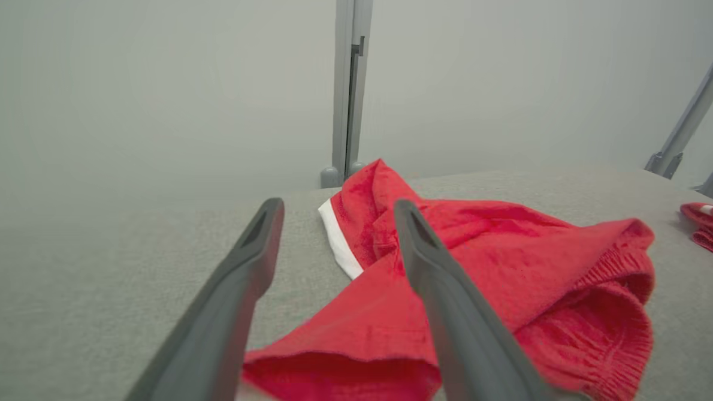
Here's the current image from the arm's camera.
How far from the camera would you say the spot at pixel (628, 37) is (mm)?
Close to 637 millimeters.

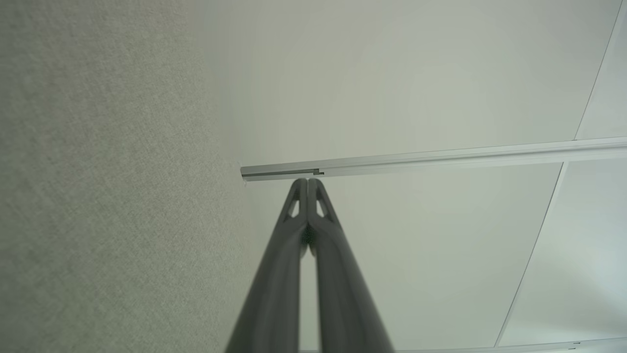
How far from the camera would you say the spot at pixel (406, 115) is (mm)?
Close to 660 millimeters.

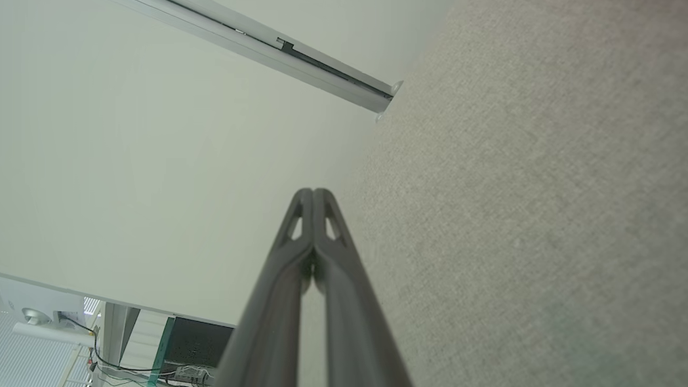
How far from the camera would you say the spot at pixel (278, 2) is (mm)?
Close to 560 millimeters.

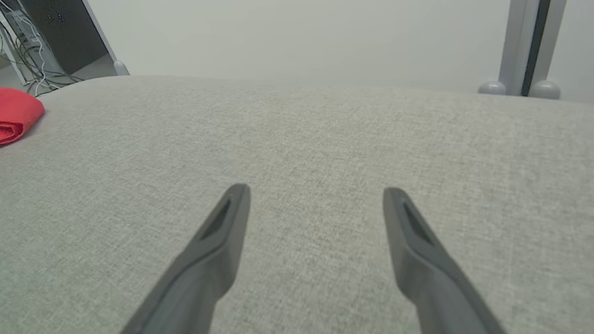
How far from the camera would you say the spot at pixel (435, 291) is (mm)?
Close to 71 millimeters.

